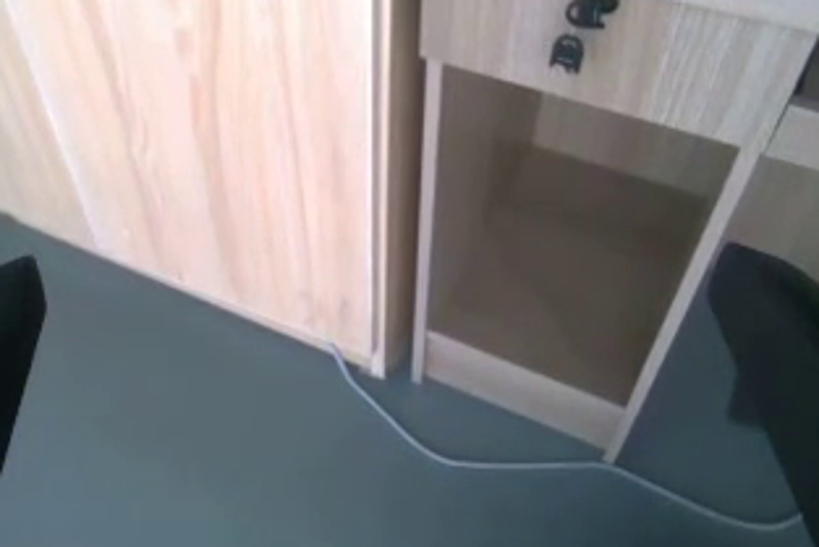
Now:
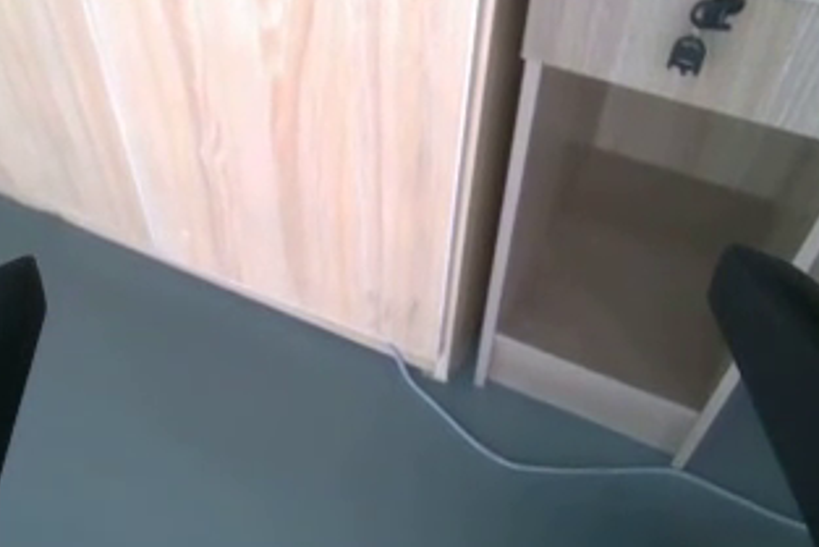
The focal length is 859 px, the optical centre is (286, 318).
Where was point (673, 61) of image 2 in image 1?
[555, 59]
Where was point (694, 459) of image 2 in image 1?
[623, 454]
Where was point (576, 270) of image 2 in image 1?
[510, 268]
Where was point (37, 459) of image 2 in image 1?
out of view
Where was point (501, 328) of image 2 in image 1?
[431, 325]
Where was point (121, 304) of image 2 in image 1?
[68, 303]
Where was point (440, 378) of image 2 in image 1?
[378, 375]
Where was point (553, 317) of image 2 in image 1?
[484, 314]
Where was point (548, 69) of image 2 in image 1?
[447, 68]
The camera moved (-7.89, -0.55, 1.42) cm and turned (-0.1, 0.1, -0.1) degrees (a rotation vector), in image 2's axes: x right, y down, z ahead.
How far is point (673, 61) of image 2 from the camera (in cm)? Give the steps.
Same point in image 1: (555, 59)
Lens distortion: small
Without the rotation = (555, 59) rotated by (0.1, -0.1, 0.1) degrees = (554, 58)
Parallax in x = 554 − 673 = -119 px
Pixels from centre = 554 − 286 = 268 px
Depth = (focal length × move right − pixels from centre × move ahead) ÷ parallax = (859 × (-7.89) − 268 × 1.42) ÷ (-119) = (-6777.51 − 380.56) ÷ (-119) = -7158.07 ÷ (-119) = 60.2 cm
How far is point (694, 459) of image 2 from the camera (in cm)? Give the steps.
Same point in image 1: (623, 454)
Lens distortion: small
Without the rotation = (623, 454) rotated by (0.1, -0.1, 0.1) degrees = (621, 453)
Parallax in x = 621 − 694 = -73 px
Pixels from centre = 621 − 286 = 335 px
Depth = (focal length × move right − pixels from centre × move ahead) ÷ parallax = (859 × (-7.89) − 335 × 1.42) ÷ (-73) = (-6777.51 − 475.7) ÷ (-73) = -7253.21 ÷ (-73) = 99.4 cm
